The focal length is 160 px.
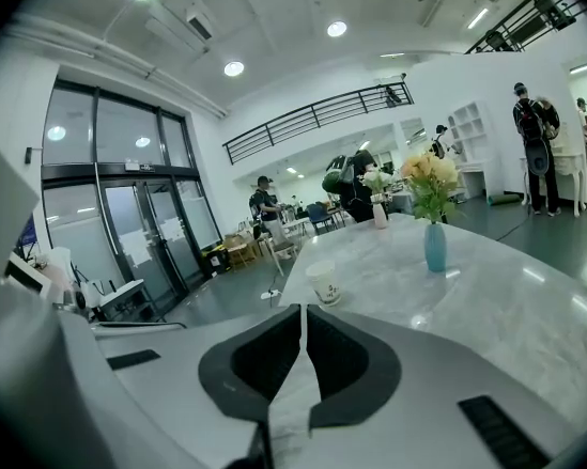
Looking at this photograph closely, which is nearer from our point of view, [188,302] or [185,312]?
[185,312]

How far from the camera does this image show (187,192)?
3492 mm

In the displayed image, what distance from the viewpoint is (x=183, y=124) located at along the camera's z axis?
353.6 centimetres

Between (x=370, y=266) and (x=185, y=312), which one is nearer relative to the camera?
(x=370, y=266)

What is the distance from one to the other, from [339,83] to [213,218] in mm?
5330

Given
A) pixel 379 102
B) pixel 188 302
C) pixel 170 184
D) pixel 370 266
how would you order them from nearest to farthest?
pixel 370 266, pixel 188 302, pixel 170 184, pixel 379 102

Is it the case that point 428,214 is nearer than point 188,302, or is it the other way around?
point 428,214

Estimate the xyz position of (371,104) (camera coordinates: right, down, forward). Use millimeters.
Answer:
(2226, -3800, 3554)

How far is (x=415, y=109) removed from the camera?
317.6 centimetres

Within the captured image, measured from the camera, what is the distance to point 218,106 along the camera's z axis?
3984 millimetres

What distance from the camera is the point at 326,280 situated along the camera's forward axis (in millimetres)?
354

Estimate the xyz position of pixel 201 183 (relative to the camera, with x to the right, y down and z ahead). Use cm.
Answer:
(-246.2, -133.9, 388.7)

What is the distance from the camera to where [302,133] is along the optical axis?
163.06 inches

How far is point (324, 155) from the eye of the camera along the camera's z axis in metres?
4.764

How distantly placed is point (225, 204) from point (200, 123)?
2571 mm

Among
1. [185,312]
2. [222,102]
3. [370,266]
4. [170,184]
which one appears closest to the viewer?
[370,266]

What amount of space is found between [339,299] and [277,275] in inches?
88.96

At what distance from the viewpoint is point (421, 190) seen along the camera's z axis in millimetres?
303

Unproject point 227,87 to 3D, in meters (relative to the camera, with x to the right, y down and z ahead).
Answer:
(-2.044, -4.316, 3.555)

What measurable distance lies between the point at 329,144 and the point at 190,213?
163.35 inches

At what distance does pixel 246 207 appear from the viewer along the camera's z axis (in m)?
5.040

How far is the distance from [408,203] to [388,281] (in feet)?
4.056

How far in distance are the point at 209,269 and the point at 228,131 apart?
426.3 cm
